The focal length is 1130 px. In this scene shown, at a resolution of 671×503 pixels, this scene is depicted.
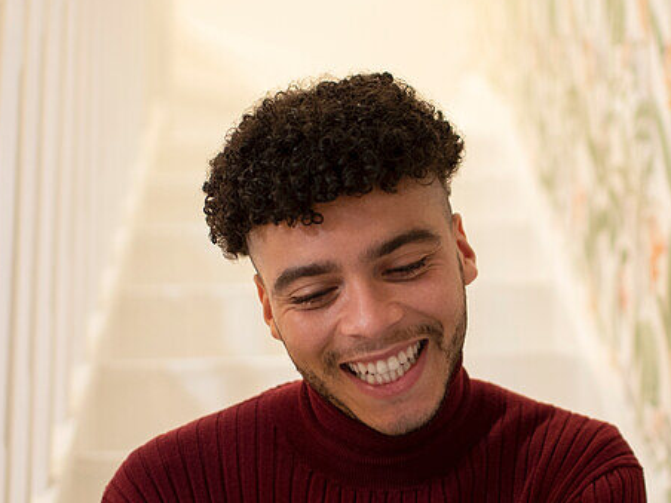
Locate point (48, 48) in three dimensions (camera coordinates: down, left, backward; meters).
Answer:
(-0.31, 0.43, -1.79)

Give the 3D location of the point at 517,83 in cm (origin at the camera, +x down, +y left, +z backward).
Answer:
(-44, -48, -295)

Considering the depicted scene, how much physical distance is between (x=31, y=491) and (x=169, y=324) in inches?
28.1

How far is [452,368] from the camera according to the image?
1043mm

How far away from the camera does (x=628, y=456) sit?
3.38 ft

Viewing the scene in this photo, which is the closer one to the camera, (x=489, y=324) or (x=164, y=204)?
(x=489, y=324)

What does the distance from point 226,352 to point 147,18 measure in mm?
1045

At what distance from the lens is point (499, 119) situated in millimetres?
3173

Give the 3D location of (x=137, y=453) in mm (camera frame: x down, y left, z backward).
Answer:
(191, 186, -1091)

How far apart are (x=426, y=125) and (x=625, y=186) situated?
93 centimetres

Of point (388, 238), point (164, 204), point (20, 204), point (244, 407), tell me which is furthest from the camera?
point (164, 204)

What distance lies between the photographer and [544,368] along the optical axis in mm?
2159

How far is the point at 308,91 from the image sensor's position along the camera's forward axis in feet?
3.44

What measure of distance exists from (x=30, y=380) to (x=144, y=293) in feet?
2.25

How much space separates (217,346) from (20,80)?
851 mm

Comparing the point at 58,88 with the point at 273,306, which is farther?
the point at 58,88

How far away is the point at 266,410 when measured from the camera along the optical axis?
44.0 inches

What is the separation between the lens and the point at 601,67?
2.00 metres

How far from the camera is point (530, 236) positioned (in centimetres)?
263

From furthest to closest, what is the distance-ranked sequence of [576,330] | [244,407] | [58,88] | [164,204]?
[164,204] → [576,330] → [58,88] → [244,407]

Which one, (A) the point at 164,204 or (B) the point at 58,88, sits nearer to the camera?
(B) the point at 58,88

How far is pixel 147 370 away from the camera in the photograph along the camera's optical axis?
6.81ft

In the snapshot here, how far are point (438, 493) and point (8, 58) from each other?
0.89 m
